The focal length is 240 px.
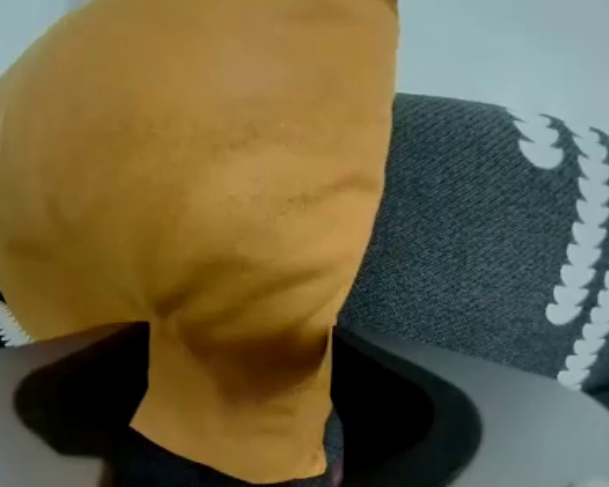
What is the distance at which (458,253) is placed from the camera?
0.191m

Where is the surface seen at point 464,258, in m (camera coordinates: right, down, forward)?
(0.128, 0.014, 0.190)

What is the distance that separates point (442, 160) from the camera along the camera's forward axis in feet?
0.575

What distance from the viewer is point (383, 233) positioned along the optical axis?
19.7 centimetres

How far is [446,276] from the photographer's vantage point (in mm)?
197

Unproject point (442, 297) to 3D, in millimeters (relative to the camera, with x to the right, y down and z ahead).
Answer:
(115, 46, 203)

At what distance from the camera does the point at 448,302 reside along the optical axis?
0.204 metres

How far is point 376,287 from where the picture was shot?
0.211 meters

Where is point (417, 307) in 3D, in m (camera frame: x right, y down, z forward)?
(0.097, 0.054, 0.210)

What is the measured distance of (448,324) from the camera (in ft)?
0.688

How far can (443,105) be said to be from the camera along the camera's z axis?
18.0cm

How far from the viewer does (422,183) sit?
0.181 m
